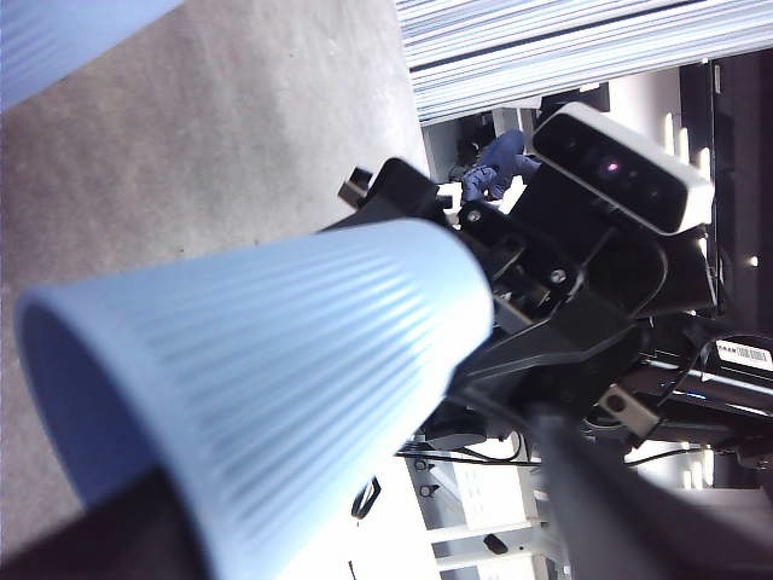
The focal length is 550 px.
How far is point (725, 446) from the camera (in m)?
0.336
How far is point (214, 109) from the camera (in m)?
0.380
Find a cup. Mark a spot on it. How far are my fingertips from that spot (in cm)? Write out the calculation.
Where the fingertips would meet: pixel (400, 422), depth ≈ 12.3 cm
Cup: pixel (278, 386), depth ≈ 10.0 cm
Forward = object depth − fingertip depth = 10.0 − 12.3 = -2.3 cm
Right of the fingertips ≈ -2.2 cm
Down from the fingertips ≈ -1.2 cm
Total distance = √(forward² + right² + down²) = √((-2.3)² + (-2.2)² + (-1.2)²) = 3.4 cm
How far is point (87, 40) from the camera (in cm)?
13.6
